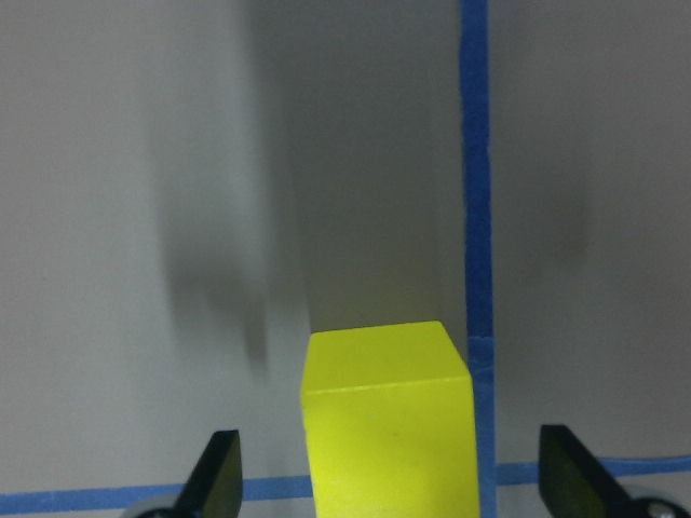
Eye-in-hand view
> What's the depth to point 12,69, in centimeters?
Point 12,69 sits about 17.0 cm away.
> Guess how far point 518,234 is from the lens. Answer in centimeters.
Looks like 18.2 cm.
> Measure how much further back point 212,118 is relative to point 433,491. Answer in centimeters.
I'd say 2.4 cm.
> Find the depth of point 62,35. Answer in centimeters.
Estimated at 16.8 cm.
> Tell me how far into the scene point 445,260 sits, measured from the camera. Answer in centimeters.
Somewhere near 18.5 cm.
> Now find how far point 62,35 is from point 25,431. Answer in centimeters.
15.1 cm
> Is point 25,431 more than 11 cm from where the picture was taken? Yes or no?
yes
